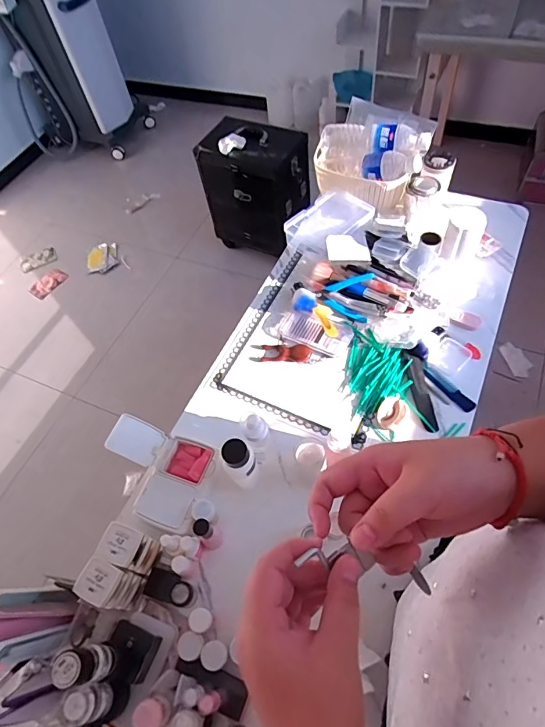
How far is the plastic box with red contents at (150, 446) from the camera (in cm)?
69.2
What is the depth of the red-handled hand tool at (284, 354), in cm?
80.2
